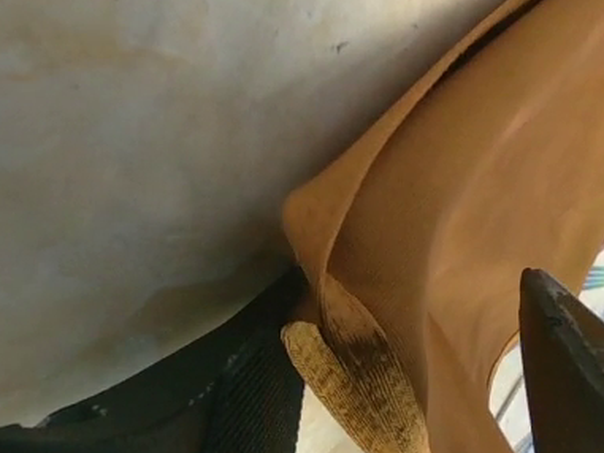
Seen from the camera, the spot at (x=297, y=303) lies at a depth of one hundred thirty-one millimetres.
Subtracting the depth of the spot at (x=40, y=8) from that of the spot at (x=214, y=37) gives twenty millimetres.
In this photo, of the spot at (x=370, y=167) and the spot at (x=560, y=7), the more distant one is the spot at (x=560, y=7).
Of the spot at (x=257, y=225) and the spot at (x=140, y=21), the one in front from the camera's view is the spot at (x=140, y=21).
